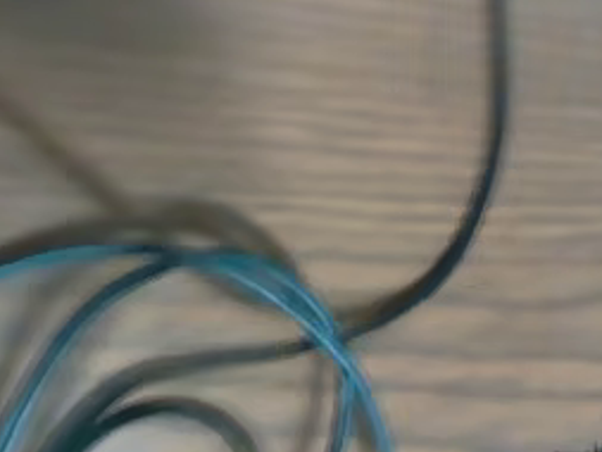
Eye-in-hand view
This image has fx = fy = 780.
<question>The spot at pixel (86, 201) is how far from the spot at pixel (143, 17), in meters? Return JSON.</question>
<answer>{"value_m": 0.054}</answer>
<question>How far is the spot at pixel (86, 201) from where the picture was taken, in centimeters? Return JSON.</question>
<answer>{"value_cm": 20.1}</answer>
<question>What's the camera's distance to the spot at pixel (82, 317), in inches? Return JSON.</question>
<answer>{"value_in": 7.8}</answer>
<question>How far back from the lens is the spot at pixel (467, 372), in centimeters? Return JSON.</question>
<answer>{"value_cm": 27.2}</answer>
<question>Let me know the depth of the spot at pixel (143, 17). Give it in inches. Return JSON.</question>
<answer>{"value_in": 8.3}</answer>
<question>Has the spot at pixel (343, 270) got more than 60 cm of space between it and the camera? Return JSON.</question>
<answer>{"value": false}</answer>
